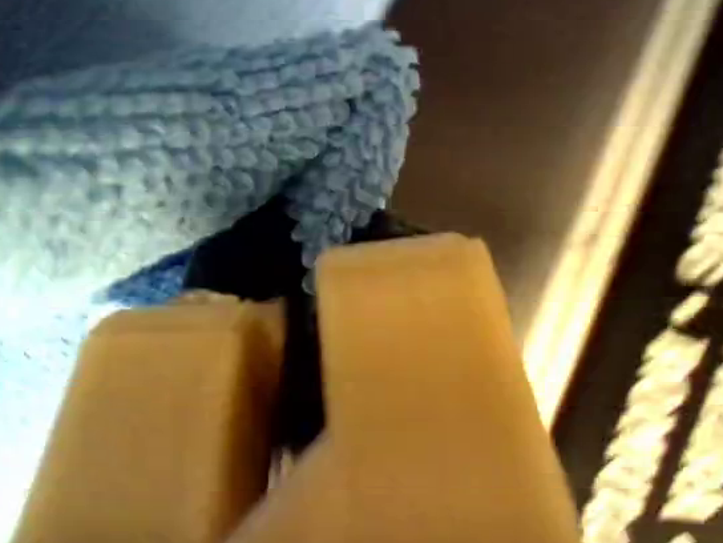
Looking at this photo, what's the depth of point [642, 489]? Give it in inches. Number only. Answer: 16.9
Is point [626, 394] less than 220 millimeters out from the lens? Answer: No.
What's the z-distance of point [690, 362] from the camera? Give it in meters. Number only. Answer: 0.438
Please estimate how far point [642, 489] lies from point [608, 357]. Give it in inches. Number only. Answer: 3.4
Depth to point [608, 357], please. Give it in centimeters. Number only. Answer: 43.9
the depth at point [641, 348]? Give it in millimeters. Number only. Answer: 453
